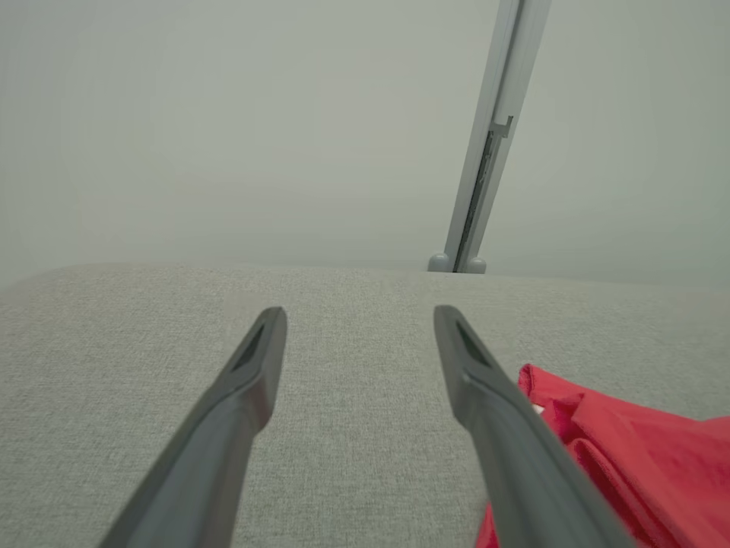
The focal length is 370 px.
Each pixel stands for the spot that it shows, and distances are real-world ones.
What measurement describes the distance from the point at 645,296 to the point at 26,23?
92.6 cm

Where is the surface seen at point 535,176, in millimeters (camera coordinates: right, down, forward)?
(315, -179, 681)

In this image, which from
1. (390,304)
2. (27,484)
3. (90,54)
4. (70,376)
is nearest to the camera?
(27,484)

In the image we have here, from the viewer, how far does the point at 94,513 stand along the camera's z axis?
16.6 cm

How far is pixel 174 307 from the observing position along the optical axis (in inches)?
12.56

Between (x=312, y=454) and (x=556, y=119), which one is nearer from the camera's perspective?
(x=312, y=454)

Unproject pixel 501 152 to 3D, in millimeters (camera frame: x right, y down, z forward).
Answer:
(243, -215, 660)

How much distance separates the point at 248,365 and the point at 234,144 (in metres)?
0.637

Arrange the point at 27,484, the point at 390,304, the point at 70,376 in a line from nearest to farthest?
the point at 27,484
the point at 70,376
the point at 390,304

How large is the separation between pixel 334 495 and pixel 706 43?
0.846 metres

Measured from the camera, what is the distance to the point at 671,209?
2.343 feet

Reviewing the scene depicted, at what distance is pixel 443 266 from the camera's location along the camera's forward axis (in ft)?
2.538

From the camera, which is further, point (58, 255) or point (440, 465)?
point (58, 255)

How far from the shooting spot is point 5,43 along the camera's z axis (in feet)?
1.786

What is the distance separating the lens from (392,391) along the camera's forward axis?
24.5cm

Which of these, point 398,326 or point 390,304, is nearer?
point 398,326

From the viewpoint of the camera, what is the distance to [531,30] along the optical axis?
1.874 feet

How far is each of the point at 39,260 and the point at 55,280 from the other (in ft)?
1.628

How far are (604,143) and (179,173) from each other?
0.755 metres

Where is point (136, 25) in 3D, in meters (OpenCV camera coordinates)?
(-0.336, -0.367, 0.549)

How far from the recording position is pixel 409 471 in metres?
0.195

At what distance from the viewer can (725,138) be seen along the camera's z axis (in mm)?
647

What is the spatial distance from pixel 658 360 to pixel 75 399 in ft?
1.418
